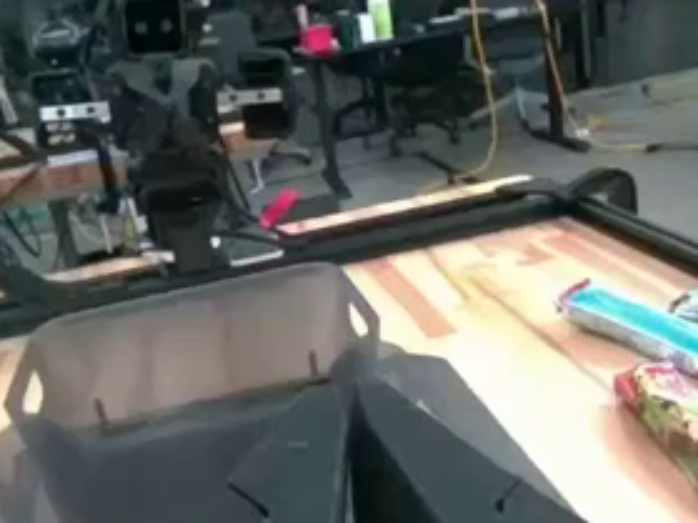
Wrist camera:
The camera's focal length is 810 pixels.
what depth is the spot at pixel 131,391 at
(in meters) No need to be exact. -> Approximately 0.53 m.
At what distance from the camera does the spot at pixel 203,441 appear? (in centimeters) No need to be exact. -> Approximately 40 cm.
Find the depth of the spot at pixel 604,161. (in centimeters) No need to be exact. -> Approximately 441 cm.
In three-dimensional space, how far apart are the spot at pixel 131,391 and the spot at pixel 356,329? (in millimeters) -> Approximately 159 mm.
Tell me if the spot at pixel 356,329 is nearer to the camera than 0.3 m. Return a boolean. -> False
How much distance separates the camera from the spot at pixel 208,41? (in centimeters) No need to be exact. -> Approximately 60 cm.
